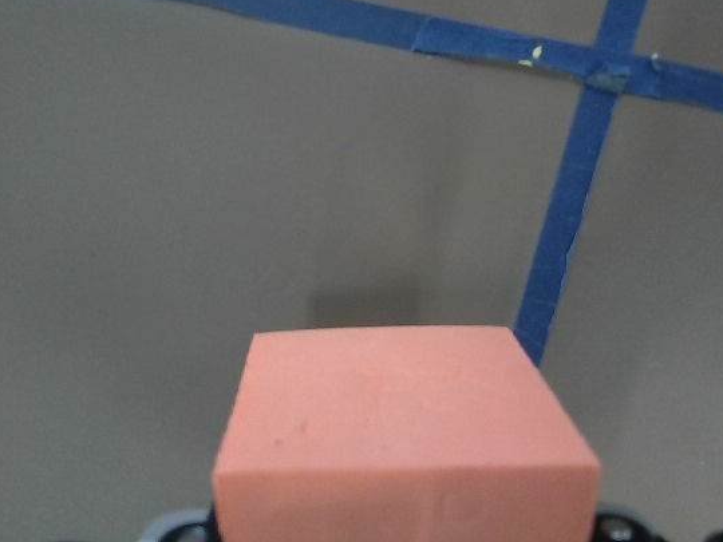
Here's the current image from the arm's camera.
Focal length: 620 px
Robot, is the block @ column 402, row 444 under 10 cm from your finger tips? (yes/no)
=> Yes.
